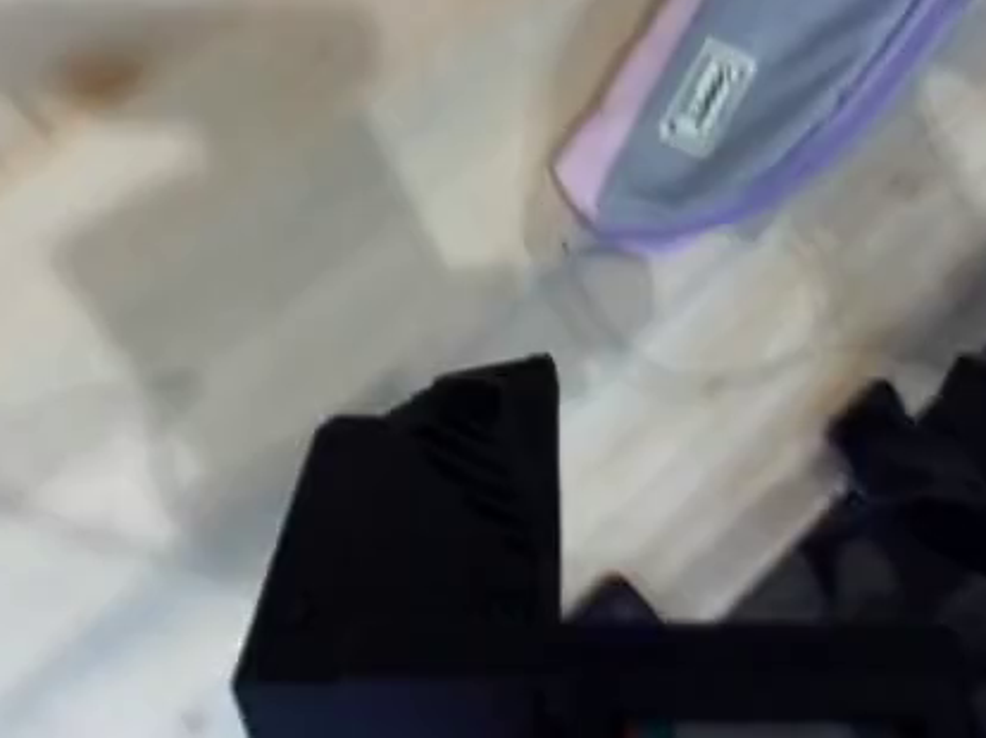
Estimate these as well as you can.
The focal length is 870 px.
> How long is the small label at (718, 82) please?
approximately 4.0 centimeters
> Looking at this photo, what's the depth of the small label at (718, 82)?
approximately 31.7 centimeters
